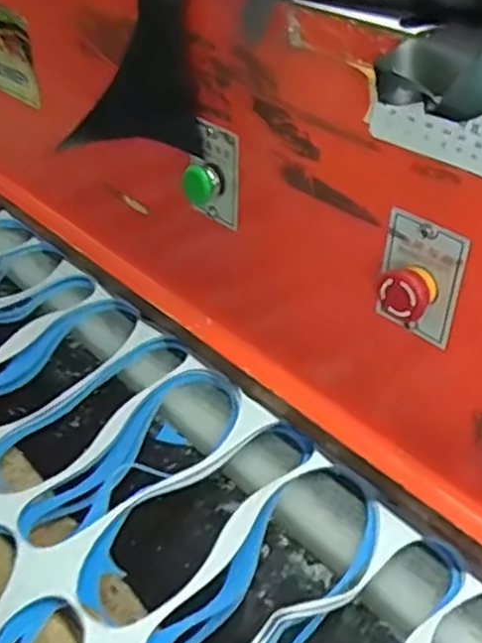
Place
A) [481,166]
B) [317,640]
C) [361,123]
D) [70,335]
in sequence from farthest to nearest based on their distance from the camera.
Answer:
[70,335] → [317,640] → [361,123] → [481,166]

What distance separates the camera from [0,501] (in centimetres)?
58.8

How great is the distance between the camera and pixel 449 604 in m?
0.557

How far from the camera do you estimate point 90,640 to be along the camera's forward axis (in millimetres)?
494

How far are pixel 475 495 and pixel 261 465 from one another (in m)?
0.188

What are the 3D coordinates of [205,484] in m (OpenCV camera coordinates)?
(-0.033, 0.151, 0.679)

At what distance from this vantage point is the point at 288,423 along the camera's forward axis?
2.273 feet

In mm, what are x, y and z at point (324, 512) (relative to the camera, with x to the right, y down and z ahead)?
(71, 163, 633)

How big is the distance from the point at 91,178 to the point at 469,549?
59.4cm

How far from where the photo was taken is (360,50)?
0.465m

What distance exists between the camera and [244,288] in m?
0.796

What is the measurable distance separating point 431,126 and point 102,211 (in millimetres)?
532

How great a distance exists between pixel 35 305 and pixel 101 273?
0.086 m

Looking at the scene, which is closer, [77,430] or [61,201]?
[77,430]

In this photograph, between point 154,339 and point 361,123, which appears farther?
point 154,339

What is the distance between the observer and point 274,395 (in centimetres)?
67.3

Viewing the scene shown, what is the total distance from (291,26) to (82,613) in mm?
429

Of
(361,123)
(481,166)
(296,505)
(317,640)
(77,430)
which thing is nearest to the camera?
(481,166)

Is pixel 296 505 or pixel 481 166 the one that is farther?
pixel 296 505

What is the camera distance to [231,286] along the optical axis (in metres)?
0.800

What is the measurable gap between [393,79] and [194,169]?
0.237 m

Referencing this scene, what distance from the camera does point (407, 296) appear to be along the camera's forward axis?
0.494 m

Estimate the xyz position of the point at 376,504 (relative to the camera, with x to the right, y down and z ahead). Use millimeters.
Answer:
(112, 152, 618)
